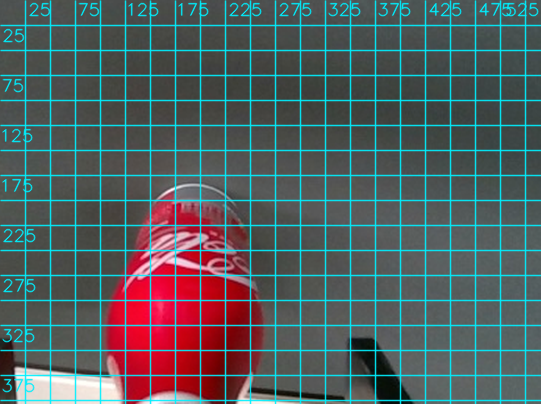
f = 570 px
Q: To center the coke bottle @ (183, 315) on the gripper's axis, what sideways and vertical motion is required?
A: Shift 0.3 cm to the right and 1.1 cm up.
